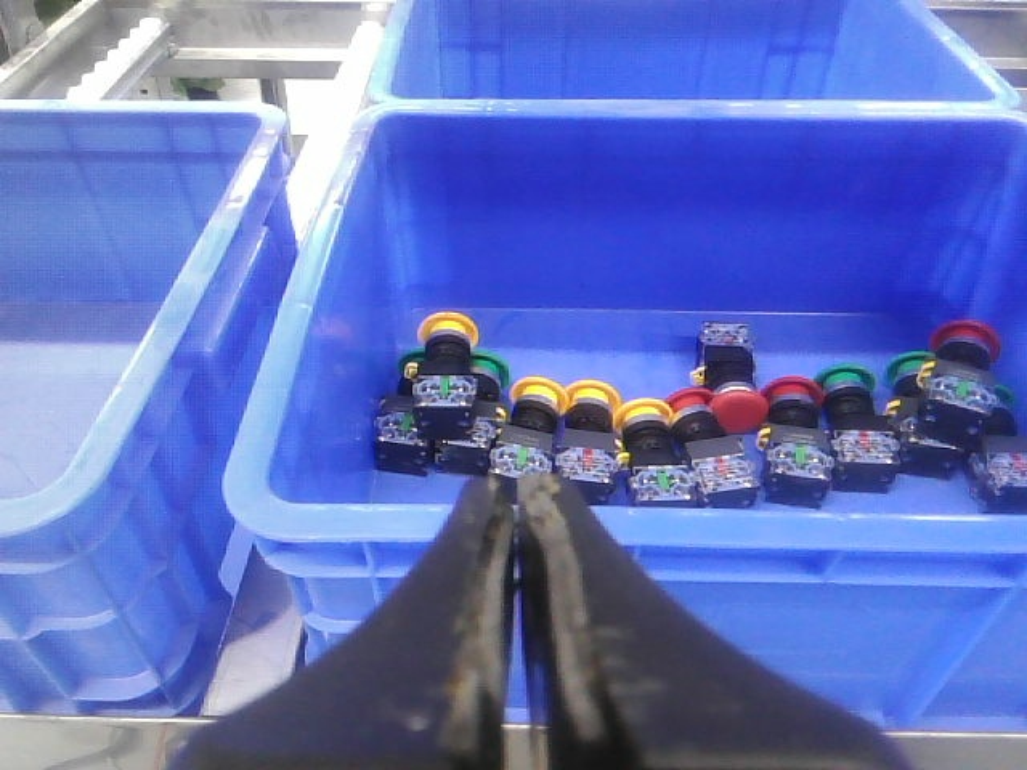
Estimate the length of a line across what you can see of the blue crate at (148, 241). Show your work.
Real span ≈ 35.2 cm
Edge pixels: (147, 106), (147, 713)
Span in the image = 713 - 106 = 607 px
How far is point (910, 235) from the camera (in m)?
0.548
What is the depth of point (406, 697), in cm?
6.1
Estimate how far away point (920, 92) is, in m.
0.612
